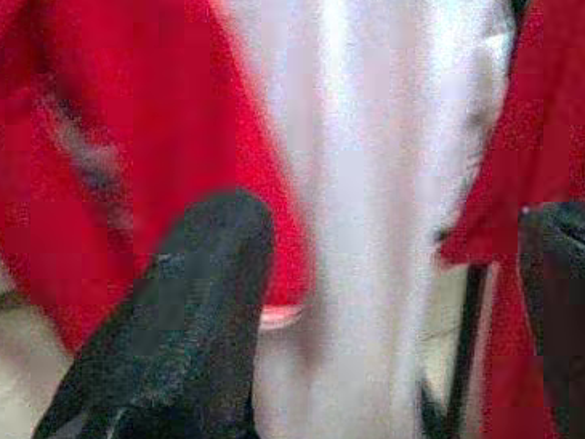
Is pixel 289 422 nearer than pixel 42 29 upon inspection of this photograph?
No

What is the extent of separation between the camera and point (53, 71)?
37.6 cm

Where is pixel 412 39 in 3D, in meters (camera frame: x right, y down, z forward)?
(0.070, -0.104, 0.369)

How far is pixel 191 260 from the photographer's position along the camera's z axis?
79 millimetres

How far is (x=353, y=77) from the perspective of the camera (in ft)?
1.32

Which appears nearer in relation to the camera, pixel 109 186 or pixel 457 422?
pixel 109 186

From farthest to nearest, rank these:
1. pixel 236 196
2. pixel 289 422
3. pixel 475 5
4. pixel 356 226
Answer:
pixel 289 422, pixel 356 226, pixel 475 5, pixel 236 196

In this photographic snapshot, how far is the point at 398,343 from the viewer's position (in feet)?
1.80

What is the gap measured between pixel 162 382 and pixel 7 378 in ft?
1.35

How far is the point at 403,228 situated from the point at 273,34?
16.3 centimetres

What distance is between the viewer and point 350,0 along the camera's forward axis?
1.223ft

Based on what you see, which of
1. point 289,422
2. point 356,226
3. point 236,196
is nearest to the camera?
point 236,196

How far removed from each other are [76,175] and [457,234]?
257 millimetres

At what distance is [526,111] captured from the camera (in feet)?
1.29

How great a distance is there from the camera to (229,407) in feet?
0.26

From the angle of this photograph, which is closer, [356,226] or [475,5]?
[475,5]

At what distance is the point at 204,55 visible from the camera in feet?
1.06

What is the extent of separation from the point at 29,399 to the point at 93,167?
0.17 metres

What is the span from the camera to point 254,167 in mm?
344

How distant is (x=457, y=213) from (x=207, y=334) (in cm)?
40.3

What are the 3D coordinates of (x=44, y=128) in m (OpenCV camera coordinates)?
(-0.150, -0.055, 0.404)

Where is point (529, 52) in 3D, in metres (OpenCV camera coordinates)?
(0.142, -0.100, 0.376)

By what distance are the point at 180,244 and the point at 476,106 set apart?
0.34 meters
